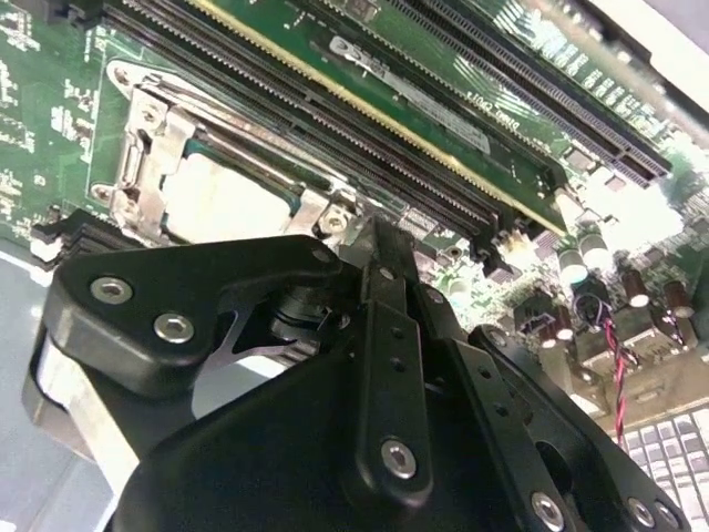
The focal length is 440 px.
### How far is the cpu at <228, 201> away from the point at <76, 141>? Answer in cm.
6.2 cm

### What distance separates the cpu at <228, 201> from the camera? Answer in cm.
15.7 cm

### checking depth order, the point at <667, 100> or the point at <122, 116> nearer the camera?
The point at <667, 100>

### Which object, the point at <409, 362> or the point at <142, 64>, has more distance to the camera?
The point at <142, 64>

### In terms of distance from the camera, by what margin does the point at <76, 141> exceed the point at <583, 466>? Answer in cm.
7.0 cm

